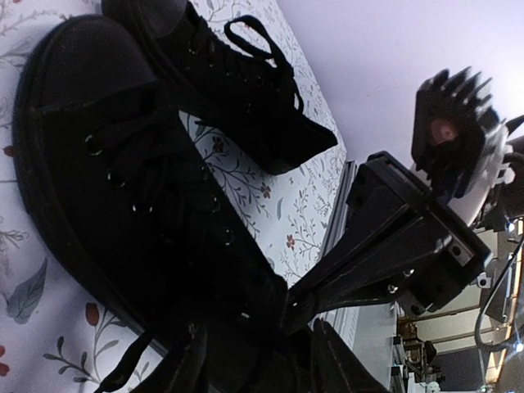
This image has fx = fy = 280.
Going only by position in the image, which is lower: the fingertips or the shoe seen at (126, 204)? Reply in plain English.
The fingertips are lower in the image.
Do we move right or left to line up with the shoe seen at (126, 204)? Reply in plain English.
Relative to the gripper, the shoe seen at (126, 204) is on the left.
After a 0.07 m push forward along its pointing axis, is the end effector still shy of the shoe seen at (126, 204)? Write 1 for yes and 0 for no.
0
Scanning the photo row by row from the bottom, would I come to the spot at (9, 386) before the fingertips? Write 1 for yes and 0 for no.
1.
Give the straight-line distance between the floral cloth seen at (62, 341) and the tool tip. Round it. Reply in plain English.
From the end effector fingertips to the floral cloth it is 0.09 m.
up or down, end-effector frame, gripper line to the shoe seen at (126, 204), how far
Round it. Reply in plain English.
Viewed through the wrist-mounted camera, the shoe seen at (126, 204) is displaced vertically from the gripper's boresight by 0.04 m up.
